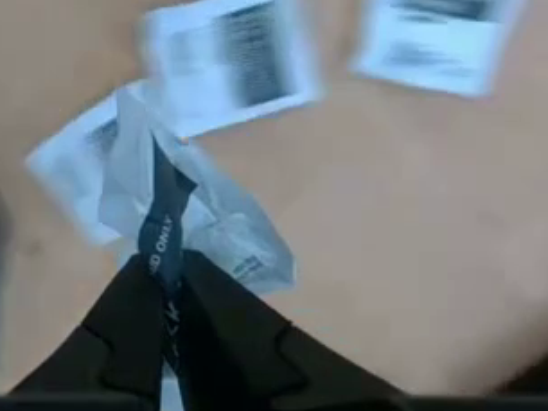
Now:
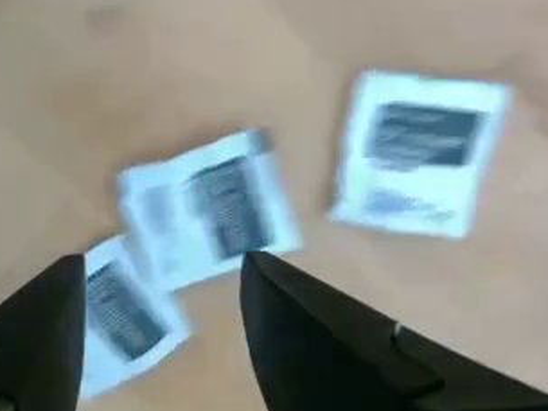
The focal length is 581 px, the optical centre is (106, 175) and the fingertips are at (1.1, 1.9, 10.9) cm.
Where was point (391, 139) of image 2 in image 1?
out of view
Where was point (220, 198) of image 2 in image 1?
[245, 44]
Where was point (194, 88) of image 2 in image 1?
out of view
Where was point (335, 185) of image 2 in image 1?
[360, 34]
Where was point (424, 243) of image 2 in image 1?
[442, 99]
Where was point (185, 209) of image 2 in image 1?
[211, 53]
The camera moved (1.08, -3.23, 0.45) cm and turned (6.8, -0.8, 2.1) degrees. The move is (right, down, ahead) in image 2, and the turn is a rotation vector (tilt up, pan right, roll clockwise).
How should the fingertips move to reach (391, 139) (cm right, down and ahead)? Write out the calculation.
Match in image 1: out of view, so can't triangulate
Depth by eye: about 20.2 cm
Right of the camera = (x - centre x) * depth / focal length = (391 - 106) * 20.2 / 581 = 9.9 cm
Down from the camera = (y - centre y) * depth / focal length = (139 - 175) * 20.2 / 581 = -1.3 cm
Offset = (right, down, depth) - fingertips = (9.9, -1.3, 20.2) - (1.1, 1.9, 10.9) = (8.8, -3.2, 9.3) cm
Between the fingers? no
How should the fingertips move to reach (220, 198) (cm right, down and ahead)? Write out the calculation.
Match in image 1: (245, 44)
Lens distortion: small
With the camera's turn undone = (245, 44) rotated by (-6.8, 0.8, -2.1) degrees = (247, 110)
Parallax in y = 110 - 198 = -88 px
Pixels from centre = 110 - 175 = -65 px
Depth = (focal length * move down - pixels from centre * move ahead) / parallax = (581 * (-3.23) - (-65) * 0.45) / (-88) = (-1876.63 - (-29.25)) / (-88) = -1847.38 / (-88) = 21.0 cm
Right of the camera = (x - centre x) * depth / focal length = (220 - 106) * 21.0 / 581 = 4.1 cm
Down from the camera = (y - centre y) * depth / focal length = (198 - 175) * 21.0 / 581 = 0.8 cm
Offset = (right, down, depth) - fingertips = (4.1, 0.8, 21.0) - (1.1, 1.9, 10.9) = (3.0, -1.1, 10.1) cm
Between the fingers? no
